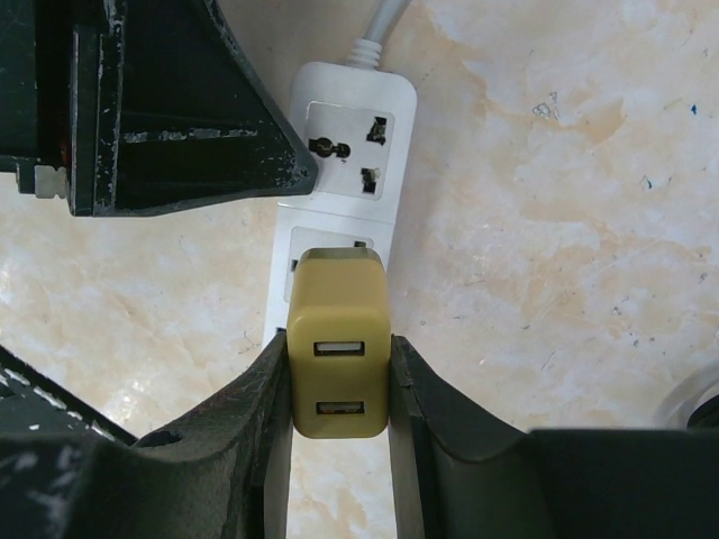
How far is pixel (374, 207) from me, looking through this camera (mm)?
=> 195 millimeters
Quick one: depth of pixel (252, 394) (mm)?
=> 93 millimeters
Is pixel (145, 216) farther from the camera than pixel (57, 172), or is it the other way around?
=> pixel (145, 216)
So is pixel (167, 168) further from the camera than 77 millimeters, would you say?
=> yes
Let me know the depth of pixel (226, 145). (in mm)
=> 157 millimeters
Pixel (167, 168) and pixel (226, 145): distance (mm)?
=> 20 millimeters
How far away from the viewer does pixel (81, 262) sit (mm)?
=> 242 millimeters
